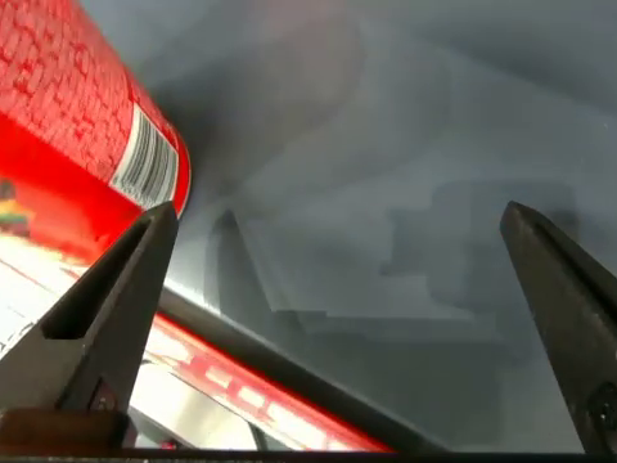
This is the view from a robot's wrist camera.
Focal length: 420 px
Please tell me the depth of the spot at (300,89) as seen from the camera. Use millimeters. 173 millimeters
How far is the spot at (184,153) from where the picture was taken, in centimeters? 16.0 centimeters
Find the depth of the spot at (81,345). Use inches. 3.0 inches
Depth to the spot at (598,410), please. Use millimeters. 82 millimeters
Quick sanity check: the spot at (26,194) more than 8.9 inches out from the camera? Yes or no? no
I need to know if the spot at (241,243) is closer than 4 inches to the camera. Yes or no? no
